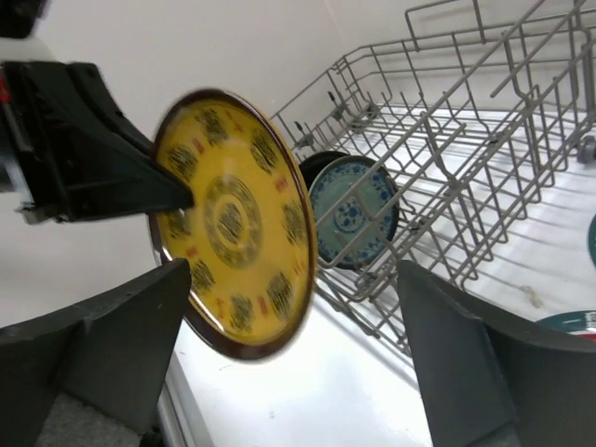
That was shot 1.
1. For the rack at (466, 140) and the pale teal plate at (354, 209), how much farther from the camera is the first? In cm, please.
12.0
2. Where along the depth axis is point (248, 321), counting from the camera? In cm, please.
21.2
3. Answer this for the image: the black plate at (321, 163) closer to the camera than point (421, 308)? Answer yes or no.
No.
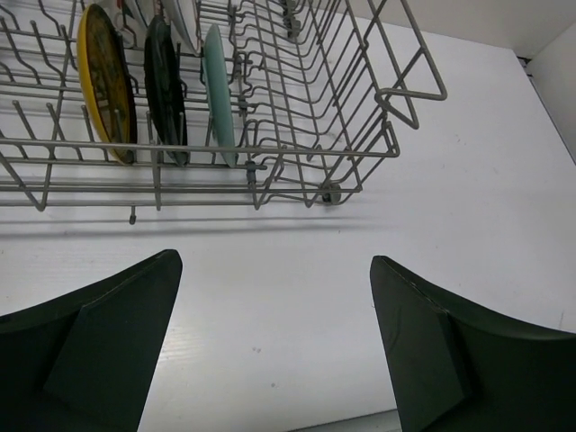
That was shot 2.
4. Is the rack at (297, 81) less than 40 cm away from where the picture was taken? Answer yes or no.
No.
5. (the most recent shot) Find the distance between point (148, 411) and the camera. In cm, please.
33.7
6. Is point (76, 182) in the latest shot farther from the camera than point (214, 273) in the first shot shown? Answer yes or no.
Yes.
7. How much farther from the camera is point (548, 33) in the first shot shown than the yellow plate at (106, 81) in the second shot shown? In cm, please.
11.9
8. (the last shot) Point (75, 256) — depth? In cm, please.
37.3
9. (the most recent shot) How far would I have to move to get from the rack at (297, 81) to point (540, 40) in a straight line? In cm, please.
67.4
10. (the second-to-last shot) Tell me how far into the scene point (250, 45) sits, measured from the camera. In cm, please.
69.4
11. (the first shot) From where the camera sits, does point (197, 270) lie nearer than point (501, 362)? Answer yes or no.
No.
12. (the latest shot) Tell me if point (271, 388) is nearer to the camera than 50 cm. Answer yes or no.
Yes.
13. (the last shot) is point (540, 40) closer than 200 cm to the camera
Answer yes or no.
Yes.
